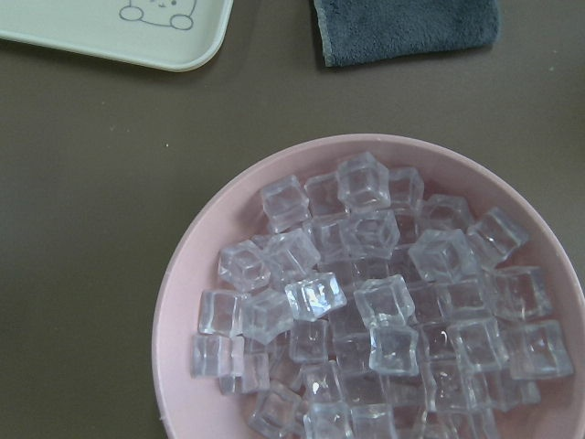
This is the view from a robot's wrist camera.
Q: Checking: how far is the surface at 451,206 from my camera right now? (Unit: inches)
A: around 8.8 in
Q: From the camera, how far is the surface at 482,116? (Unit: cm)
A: around 29.4 cm
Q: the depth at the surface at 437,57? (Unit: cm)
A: around 30.1 cm
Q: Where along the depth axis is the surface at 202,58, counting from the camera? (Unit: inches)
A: around 12.1 in
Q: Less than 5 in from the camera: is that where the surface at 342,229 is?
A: no
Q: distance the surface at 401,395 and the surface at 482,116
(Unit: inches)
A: around 7.6 in
